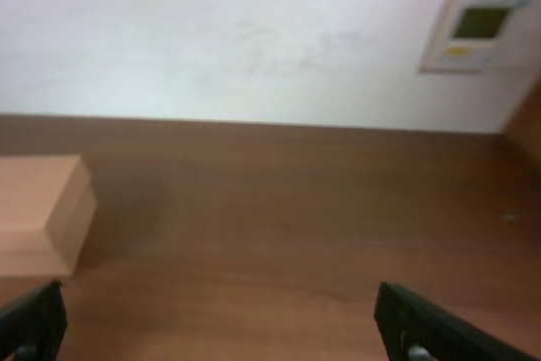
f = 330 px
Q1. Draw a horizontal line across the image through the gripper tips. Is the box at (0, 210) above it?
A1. yes

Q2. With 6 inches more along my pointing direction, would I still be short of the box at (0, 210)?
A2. yes

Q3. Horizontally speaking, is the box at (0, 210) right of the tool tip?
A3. no

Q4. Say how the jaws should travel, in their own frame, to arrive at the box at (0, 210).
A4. 10.3 inches left / 4.6 inches down / 10.0 inches forward

